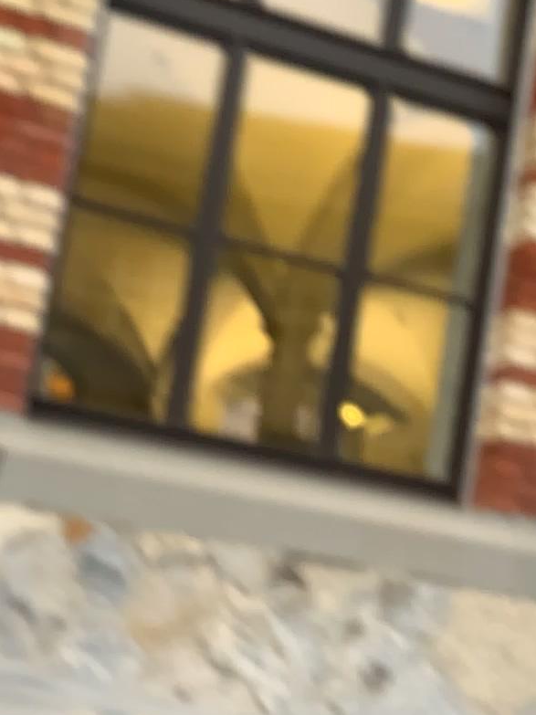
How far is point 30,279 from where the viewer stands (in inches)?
198

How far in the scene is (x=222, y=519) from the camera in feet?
16.3

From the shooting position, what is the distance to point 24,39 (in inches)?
201

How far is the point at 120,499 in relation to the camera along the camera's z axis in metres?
4.81

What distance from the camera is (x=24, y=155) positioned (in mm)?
5052
